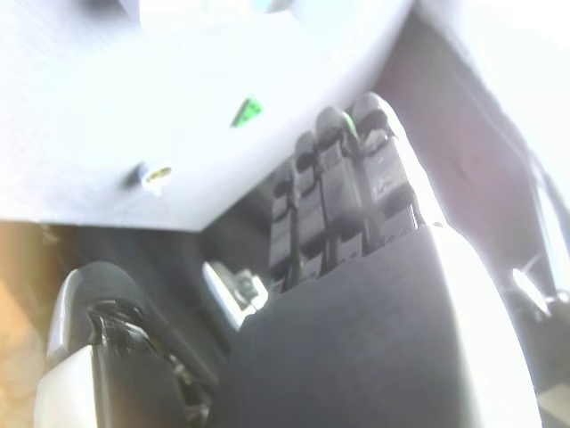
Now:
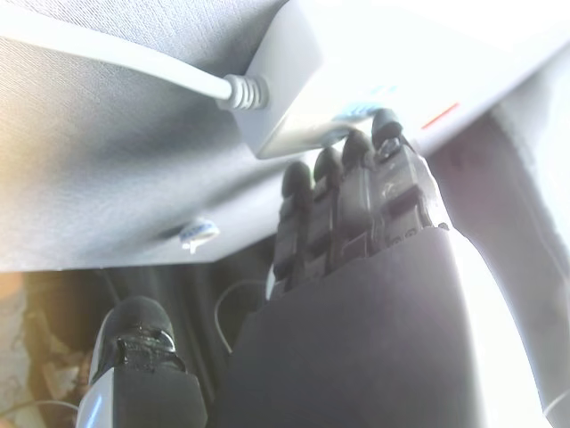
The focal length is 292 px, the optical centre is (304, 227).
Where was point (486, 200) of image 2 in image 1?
[435, 102]
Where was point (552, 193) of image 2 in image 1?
[490, 76]
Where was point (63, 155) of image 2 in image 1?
out of view
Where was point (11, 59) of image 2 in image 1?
out of view
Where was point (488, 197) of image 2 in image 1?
[436, 99]
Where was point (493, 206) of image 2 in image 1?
[442, 106]
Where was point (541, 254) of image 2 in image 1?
[493, 137]
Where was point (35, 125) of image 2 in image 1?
out of view
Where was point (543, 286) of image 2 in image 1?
[502, 167]
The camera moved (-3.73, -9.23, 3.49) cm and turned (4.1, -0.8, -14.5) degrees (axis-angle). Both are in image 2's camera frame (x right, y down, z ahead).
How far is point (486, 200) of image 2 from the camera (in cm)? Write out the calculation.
In image 1: (435, 102)
Lens distortion: small
With the camera's turn undone = (435, 102) rotated by (-4.1, 0.8, 14.5) degrees = (461, 161)
Parallax in y = 161 - 200 = -39 px
Pixels from centre = 161 - 227 = -66 px
Depth = (focal length * move down - pixels from centre * move ahead) / parallax = (292 * (-9.23) - (-66) * 3.49) / (-39) = (-2695.16 - (-230.34)) / (-39) = -2464.82 / (-39) = 63.2 cm
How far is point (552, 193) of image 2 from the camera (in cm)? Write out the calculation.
In image 1: (490, 76)
Lens distortion: small
With the camera's turn undone = (490, 76) rotated by (-4.1, 0.8, 14.5) degrees = (519, 150)
Parallax in y = 150 - 193 = -43 px
Pixels from centre = 150 - 227 = -77 px
Depth = (focal length * move down - pixels from centre * move ahead) / parallax = (292 * (-9.23) - (-77) * 3.49) / (-43) = (-2695.16 - (-268.73)) / (-43) = -2426.43 / (-43) = 56.4 cm
